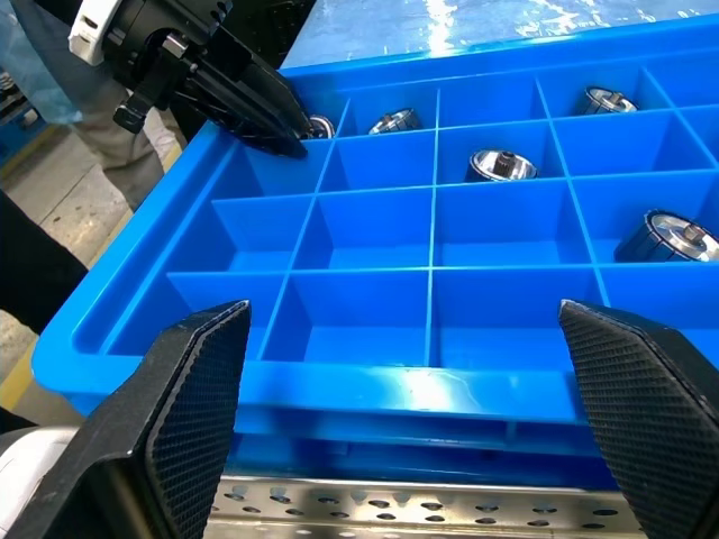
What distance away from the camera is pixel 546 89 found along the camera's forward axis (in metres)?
0.248

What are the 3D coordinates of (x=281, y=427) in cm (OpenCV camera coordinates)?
(-2.0, 4.4, 12.7)

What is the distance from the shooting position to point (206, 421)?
0.074 metres

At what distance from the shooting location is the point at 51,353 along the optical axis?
13.9cm

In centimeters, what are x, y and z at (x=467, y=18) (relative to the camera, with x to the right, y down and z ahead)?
(13.2, -29.3, 50.7)

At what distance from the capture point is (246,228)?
22.7 centimetres

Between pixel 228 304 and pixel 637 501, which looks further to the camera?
pixel 228 304

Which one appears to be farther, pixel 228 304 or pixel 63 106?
pixel 63 106

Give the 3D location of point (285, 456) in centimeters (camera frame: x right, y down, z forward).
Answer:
(-2.3, 6.2, 14.9)

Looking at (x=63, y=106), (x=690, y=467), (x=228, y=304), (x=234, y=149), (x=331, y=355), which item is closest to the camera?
(x=690, y=467)

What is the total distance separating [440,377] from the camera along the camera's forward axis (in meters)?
0.113

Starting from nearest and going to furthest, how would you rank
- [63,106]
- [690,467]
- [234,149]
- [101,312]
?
[690,467] < [101,312] < [234,149] < [63,106]

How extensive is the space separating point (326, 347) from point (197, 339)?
0.119 meters

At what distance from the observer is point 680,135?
19.8 cm

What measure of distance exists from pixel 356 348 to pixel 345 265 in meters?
0.048

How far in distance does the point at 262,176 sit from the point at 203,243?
0.207 feet

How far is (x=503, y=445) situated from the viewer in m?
0.117

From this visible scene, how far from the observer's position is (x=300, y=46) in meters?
0.529

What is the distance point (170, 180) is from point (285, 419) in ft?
0.447

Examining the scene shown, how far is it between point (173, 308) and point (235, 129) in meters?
0.101

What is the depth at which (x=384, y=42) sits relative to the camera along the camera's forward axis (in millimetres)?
494

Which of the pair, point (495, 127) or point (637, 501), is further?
point (495, 127)

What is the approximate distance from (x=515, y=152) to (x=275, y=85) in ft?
0.434
